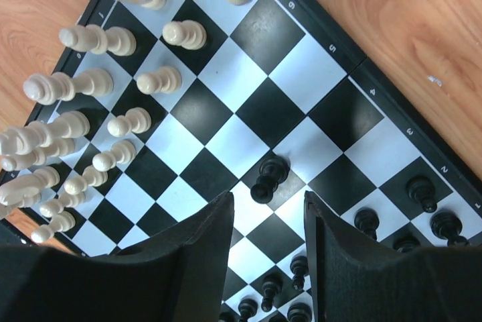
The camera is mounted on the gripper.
Input: What is the forward (approach-axis) distance from the jaw tips to the board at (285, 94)? (in centimetres) Leave out the unit.
Output: 5.8
Input: Sideways, where's the board compared to the fingertips? (in centimetres)
Output: right 0.9
